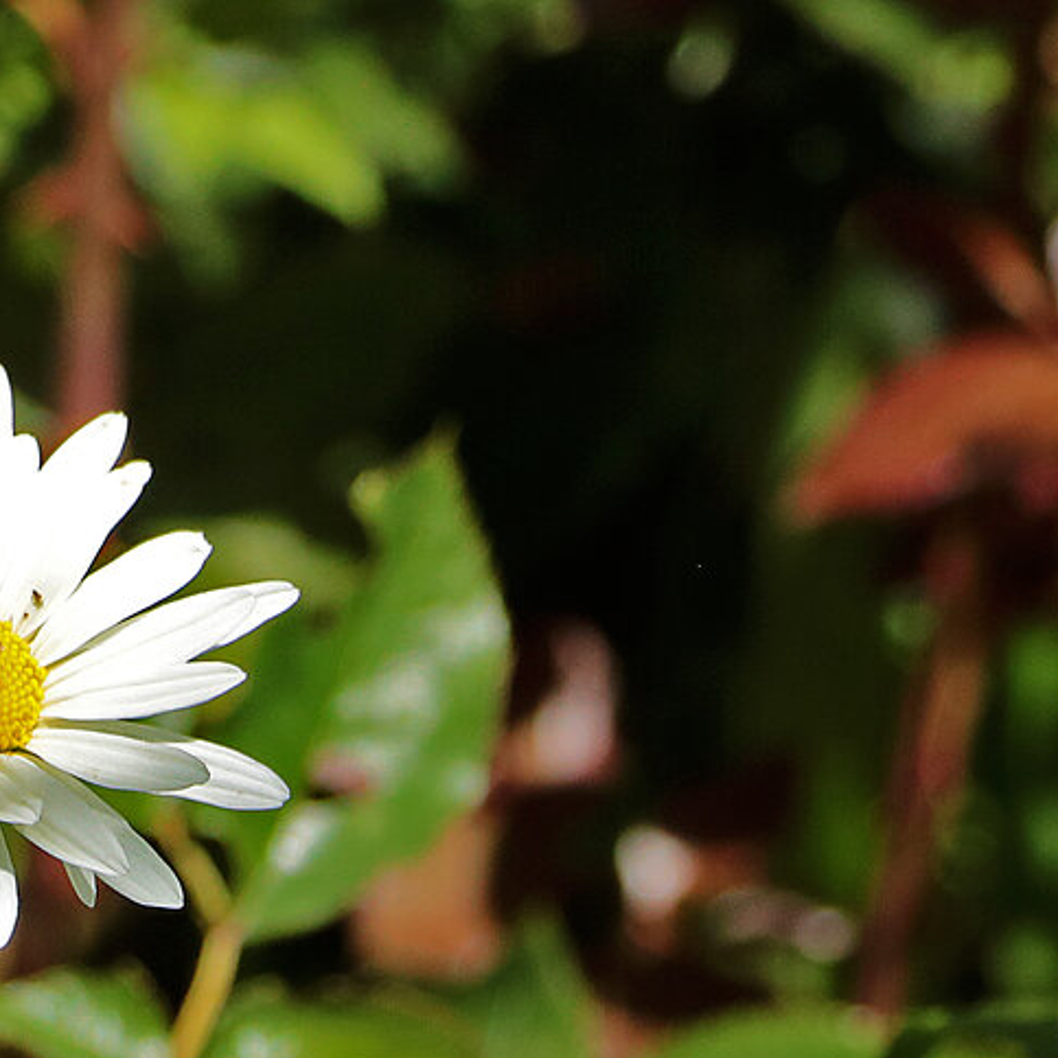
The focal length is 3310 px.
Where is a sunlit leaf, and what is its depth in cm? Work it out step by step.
Pixel: (382, 702)
Edge pixels: (303, 929), (452, 447)
Span in the image = √((452 - 303)² + (929 - 447)²) = 505 px
Real span ≈ 5.0 cm
Distance from the camera = focal length · real span / span in the image = 3310 · 5.0 / 505 = 32.8 cm
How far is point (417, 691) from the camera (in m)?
0.33
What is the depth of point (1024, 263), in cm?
37.8
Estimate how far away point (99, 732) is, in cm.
25.0
